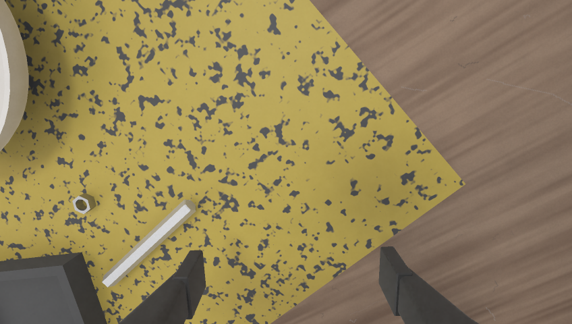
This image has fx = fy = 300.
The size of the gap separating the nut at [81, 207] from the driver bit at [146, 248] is 3 cm.
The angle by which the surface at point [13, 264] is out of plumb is 0 degrees.
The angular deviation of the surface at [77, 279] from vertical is 0 degrees.
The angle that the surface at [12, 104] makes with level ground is 83 degrees.
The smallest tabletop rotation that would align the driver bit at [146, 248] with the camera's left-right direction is 43 degrees.
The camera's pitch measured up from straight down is 15 degrees.
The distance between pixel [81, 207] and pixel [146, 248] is 5 cm.
